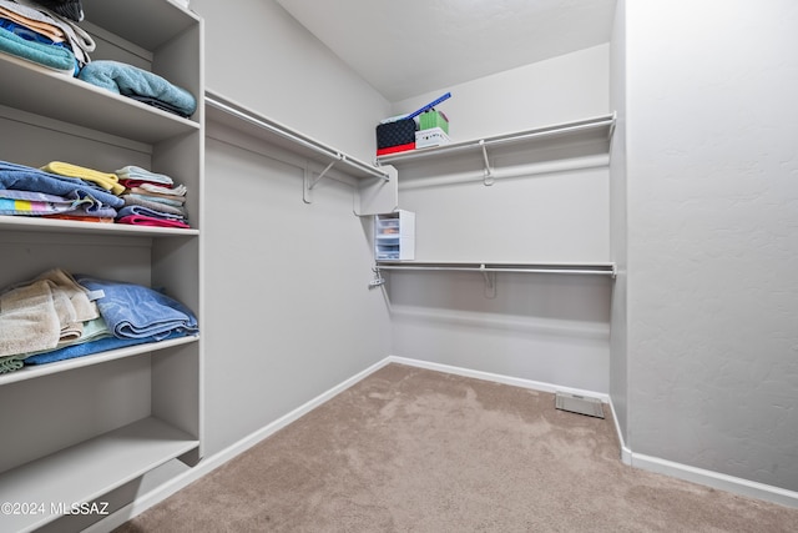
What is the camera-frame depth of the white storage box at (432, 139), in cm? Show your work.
Opposite edges: (415, 141), (448, 136)
True span across the line of sight ≈ 27.2 cm
Span in the image = √((448 − 415)² + (141 − 136)²) = 33 px
Focal length ≈ 310 px
Depth = focal length × true span / span in the image = 310 × 27.2 / 33 = 255.5 cm
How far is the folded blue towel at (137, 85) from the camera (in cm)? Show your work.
Opposite edges: (84, 66), (196, 105)
True span across the line of sight ≈ 37.8 cm
Span in the image = √((196 − 84)² + (105 − 66)²) = 119 px
Depth = focal length × true span / span in the image = 310 × 37.8 / 119 = 98.5 cm
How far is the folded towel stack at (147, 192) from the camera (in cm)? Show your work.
Opposite edges: (116, 217), (188, 217)
True span across the line of sight ≈ 24.5 cm
Span in the image = 188 − 116 = 72 px
Depth = focal length × true span / span in the image = 310 × 24.5 / 72 = 105.5 cm
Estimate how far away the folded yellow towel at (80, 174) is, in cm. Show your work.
Opposite edges: (48, 163), (125, 189)
True span across the line of sight ≈ 24.9 cm
Span in the image = √((125 − 48)² + (189 − 163)²) = 81 px
Depth = focal length × true span / span in the image = 310 × 24.9 / 81 = 95.3 cm
